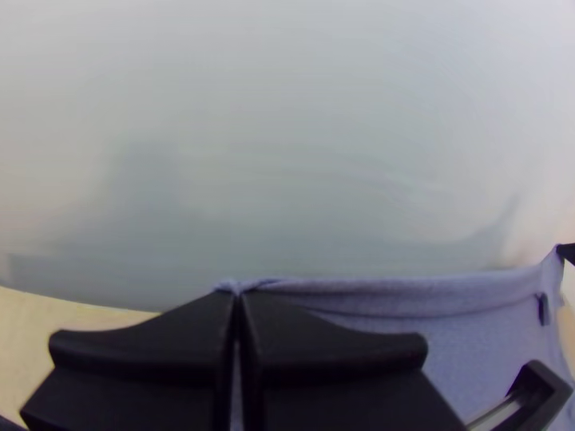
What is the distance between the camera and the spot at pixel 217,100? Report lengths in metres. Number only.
0.233
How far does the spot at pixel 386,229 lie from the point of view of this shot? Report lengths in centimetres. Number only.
38.2
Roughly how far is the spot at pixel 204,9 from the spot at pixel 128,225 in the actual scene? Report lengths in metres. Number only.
0.249
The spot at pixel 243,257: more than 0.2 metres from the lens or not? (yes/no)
yes
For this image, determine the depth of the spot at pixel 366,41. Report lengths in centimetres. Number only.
22.6
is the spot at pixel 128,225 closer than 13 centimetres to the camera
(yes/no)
no
